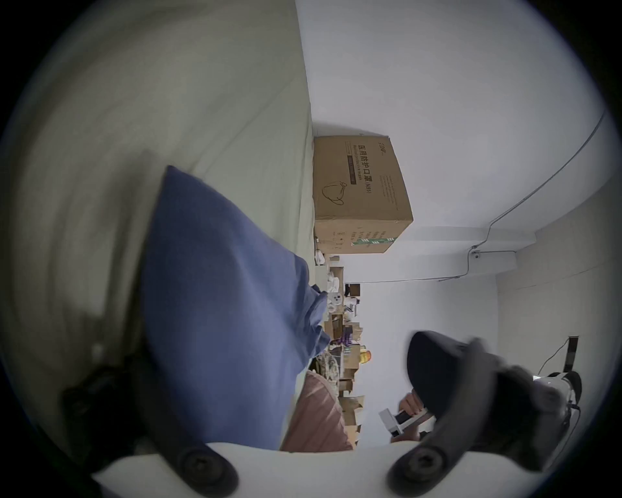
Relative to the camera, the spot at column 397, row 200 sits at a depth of 0.836 m.
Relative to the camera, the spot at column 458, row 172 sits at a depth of 1.151 m.
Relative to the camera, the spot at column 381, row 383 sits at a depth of 2.700 m.
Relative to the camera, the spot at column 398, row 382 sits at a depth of 2.660 m.
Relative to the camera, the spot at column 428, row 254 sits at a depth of 2.983 m.
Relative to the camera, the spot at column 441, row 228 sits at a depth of 2.256 m.
